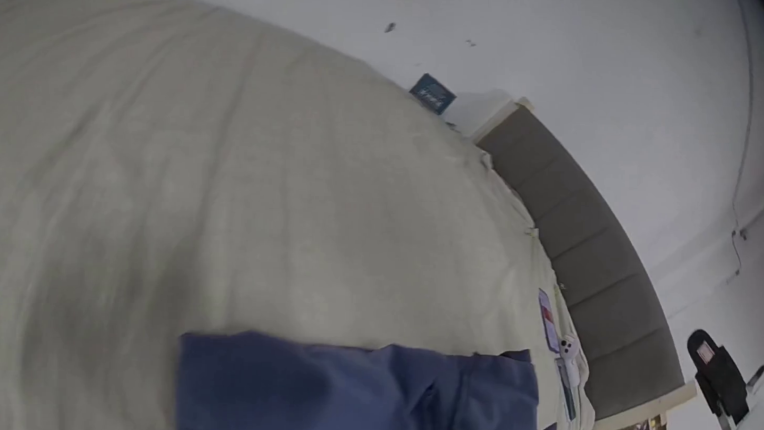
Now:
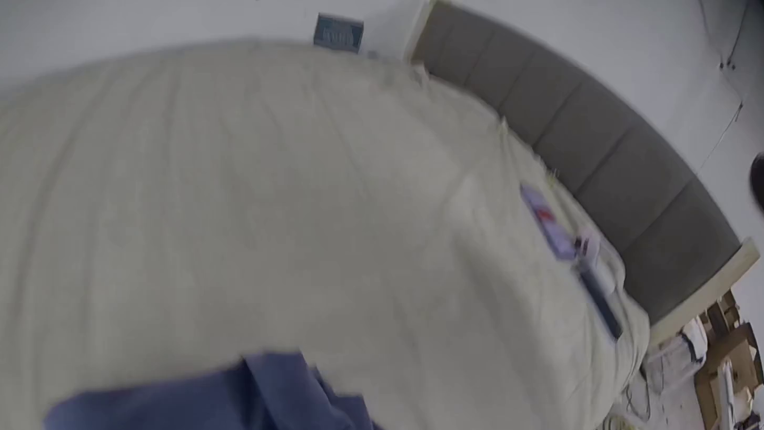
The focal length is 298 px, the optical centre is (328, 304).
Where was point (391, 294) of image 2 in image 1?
[470, 340]
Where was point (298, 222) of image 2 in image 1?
[427, 266]
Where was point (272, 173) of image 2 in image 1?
[411, 217]
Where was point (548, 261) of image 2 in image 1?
[544, 348]
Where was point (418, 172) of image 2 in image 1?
[485, 256]
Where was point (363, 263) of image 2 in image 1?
[458, 312]
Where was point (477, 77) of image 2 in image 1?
[529, 185]
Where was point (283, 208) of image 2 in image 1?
[419, 250]
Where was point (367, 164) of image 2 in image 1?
[459, 236]
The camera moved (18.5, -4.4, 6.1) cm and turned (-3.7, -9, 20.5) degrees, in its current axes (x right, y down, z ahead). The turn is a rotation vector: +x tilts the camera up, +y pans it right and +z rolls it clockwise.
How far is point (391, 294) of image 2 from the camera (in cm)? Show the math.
In image 1: (470, 340)
Lens distortion: too large to triangulate
Depth by eye ≈ 27.1 cm
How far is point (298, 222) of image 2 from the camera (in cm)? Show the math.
In image 1: (427, 266)
Lens distortion: small
Corrected for the turn = (427, 266) rotated by (3.7, 9, -20.5) degrees = (458, 200)
Disparity in x = 458 − 298 = 160 px
Pixels from centre = 458 − 328 = 130 px
Depth = (focal length × move right − pixels from centre × move ahead) ÷ disparity = (298 × 18.5 − 130 × 6.1) ÷ 160 = (5513 − 793) ÷ 160 = 4720 ÷ 160 = 29.5 cm
